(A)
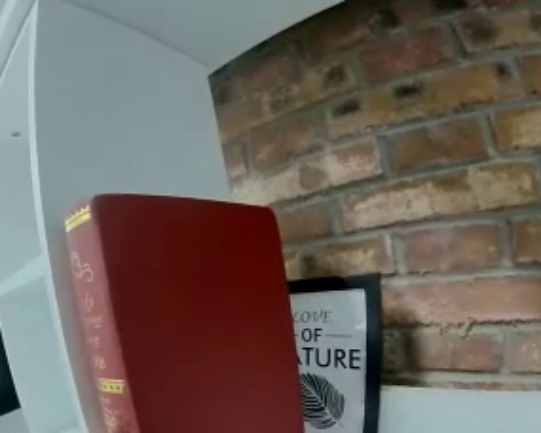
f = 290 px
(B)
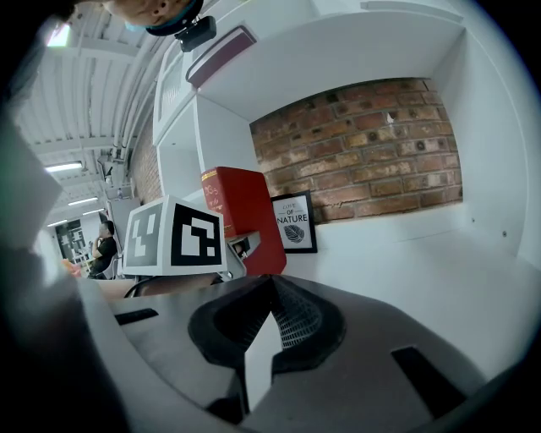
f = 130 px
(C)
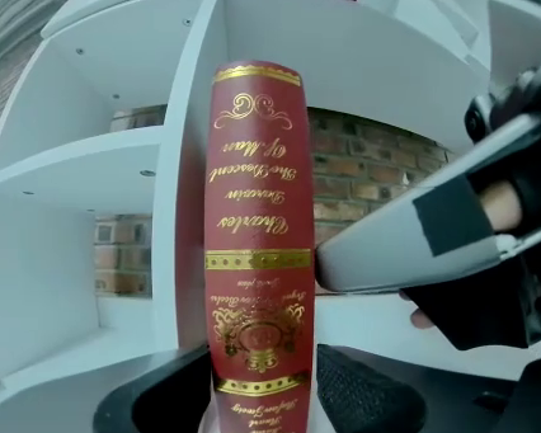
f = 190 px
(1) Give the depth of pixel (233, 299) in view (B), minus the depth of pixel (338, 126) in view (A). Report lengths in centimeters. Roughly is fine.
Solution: -33 cm
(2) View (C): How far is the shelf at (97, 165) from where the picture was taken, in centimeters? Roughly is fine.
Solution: Roughly 13 cm
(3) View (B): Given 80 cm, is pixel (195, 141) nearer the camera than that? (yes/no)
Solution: Yes
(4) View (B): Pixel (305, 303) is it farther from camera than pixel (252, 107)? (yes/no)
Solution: No
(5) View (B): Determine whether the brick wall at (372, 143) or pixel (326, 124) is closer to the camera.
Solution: The brick wall at (372, 143)
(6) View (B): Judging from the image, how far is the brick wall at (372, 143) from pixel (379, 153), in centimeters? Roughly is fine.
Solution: Roughly 4 cm
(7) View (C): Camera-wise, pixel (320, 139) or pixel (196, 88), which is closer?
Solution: Pixel (196, 88)
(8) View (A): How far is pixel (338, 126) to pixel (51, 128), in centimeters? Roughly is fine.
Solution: Roughly 32 cm
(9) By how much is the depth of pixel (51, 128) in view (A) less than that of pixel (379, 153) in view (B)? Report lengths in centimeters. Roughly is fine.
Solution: 14 cm
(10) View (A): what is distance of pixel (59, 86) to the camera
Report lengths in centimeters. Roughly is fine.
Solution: Roughly 20 cm
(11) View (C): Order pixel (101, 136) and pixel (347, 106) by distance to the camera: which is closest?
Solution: Pixel (101, 136)
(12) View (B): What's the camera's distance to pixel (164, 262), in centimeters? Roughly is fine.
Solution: Roughly 7 cm
